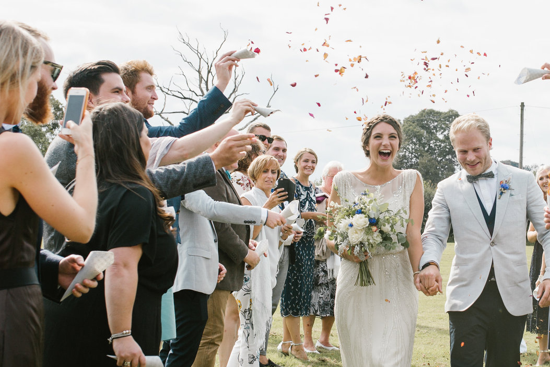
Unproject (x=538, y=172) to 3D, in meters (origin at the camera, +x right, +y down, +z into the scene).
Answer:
(3.60, -0.14, 10.60)

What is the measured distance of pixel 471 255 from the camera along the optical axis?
234 inches

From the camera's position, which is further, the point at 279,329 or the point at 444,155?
the point at 444,155

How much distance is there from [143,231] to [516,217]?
9.83 ft

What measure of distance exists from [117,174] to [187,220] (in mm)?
2932

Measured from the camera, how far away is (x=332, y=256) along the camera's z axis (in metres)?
11.7

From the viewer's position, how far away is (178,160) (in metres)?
5.50

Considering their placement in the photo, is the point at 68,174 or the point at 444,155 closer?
the point at 68,174

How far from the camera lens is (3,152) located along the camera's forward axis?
3.09 meters

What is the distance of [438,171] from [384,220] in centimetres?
4475

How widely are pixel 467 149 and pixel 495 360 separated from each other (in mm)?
1642

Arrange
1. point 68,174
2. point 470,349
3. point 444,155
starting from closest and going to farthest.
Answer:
point 68,174 < point 470,349 < point 444,155

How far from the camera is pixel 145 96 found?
598cm

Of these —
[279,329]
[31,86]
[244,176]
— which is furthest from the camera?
[279,329]

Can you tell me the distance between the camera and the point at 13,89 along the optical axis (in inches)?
128

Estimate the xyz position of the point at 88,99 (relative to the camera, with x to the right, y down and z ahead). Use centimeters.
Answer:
(-114, -53, 533)

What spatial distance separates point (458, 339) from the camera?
596cm

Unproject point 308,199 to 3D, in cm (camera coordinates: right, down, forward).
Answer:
(49, 23, 1138)

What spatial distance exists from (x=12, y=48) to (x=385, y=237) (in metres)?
3.59

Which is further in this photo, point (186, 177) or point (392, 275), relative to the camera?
point (392, 275)

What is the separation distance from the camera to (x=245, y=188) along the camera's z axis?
1003 cm

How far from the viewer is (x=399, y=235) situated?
20.4ft

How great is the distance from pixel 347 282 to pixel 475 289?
108 cm
